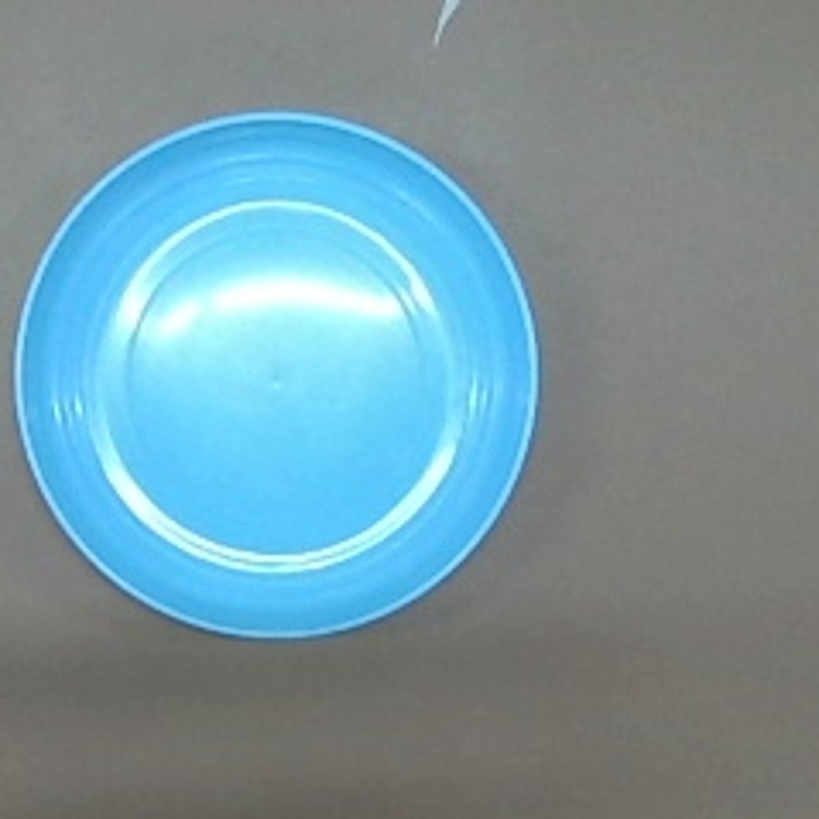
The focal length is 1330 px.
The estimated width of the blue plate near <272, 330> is 19.7 cm.
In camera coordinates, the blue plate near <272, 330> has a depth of 51.8 cm.
